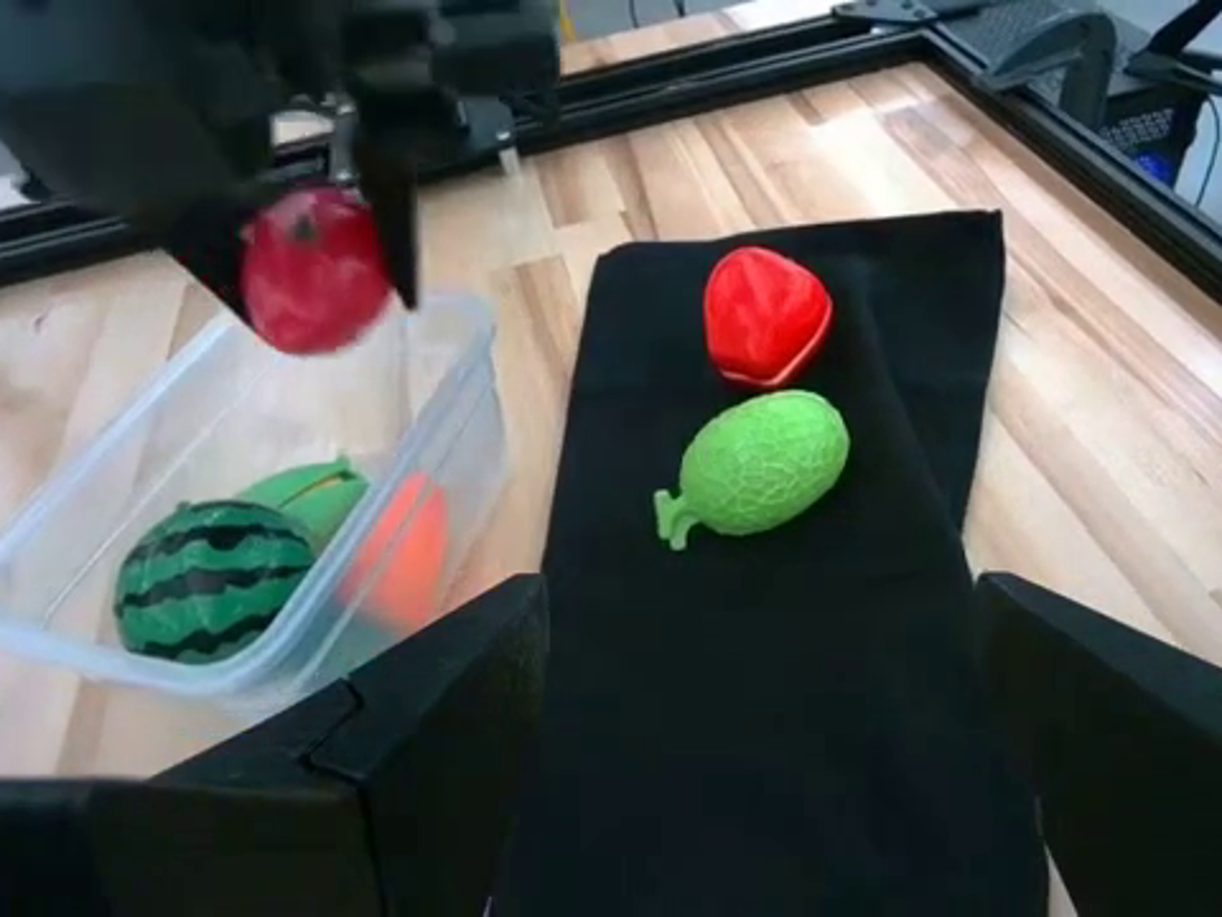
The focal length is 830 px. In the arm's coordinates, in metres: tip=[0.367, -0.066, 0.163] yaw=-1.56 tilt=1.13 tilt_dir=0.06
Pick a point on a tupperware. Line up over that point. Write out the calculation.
Tupperware: at (42, 566)
Going straight down, the gripper lands: below the image
Error right in the image ≈ -0.236 m
Error up in the image ≈ 0.100 m
Image right, in the arm's axes = (cos(yaw), sin(yaw)) = (cos(-1.56), sin(-1.56)) = (0.011, -1.000)
Image up, in the arm's axes = (-sin(yaw), cos(yaw)) = (1.000, 0.011)
Move = error right × image right + error up × image up = -0.236 × (0.011, -1.000) + 0.100 × (1.000, 0.011) = (0.097, 0.237) m
Target = tip + move = (0.367, -0.066) + (0.097, 0.237) = (0.464, 0.171) m
Distance to move = √(0.097² + 0.237²) = 0.256 m
Lined up already (within 0.02 m)? 0.256 ≥ 0.02, so no
